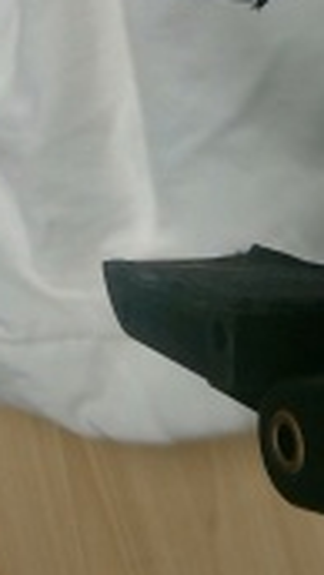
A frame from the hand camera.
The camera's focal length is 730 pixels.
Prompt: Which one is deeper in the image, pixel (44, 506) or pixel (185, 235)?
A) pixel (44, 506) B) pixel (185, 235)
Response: A)

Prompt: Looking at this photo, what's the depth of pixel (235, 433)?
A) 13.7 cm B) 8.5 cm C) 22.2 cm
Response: C)

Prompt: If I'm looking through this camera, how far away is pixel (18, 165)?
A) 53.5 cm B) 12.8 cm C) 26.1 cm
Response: C)

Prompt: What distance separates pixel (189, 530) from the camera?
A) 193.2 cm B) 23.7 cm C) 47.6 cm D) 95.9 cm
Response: B)

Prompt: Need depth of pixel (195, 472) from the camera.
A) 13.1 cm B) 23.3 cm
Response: B)

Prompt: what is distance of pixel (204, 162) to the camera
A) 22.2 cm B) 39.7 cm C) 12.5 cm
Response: A)

